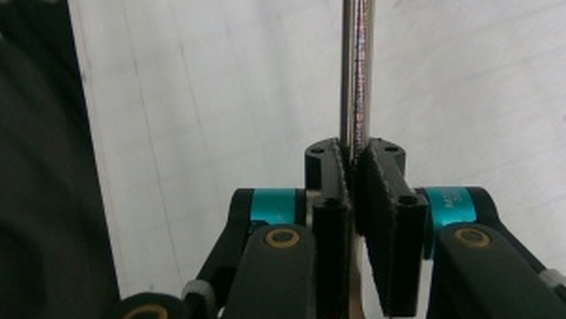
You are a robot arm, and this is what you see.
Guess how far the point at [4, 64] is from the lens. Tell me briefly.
It's 25.4 centimeters away.
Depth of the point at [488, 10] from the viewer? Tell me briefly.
Its depth is about 17.2 centimeters.
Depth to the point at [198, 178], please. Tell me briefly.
17.9 centimeters from the camera.
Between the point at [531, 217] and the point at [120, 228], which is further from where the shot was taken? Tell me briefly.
That would be the point at [120, 228].
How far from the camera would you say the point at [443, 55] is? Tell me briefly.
17.1 centimeters from the camera.
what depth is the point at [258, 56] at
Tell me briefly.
It's 18.6 centimeters away.
